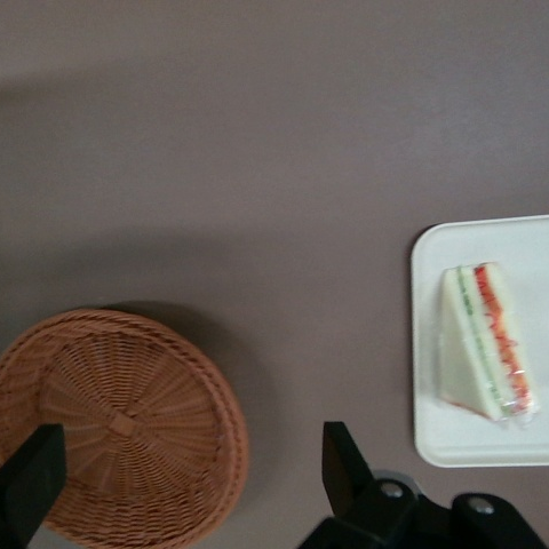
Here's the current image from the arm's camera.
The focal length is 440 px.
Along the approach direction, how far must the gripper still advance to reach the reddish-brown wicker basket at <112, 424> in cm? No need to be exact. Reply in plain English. 33 centimetres more.
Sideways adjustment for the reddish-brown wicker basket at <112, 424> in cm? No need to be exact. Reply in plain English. 15 centimetres left or so.
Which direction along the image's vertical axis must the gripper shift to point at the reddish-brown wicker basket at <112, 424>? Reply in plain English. Down from the camera's view.
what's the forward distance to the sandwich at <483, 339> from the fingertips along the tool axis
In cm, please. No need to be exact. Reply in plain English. 23 centimetres from the fingertips.
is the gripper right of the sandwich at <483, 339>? no
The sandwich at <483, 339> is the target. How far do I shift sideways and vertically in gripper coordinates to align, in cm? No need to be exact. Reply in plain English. Shift 22 centimetres right and 4 centimetres down.
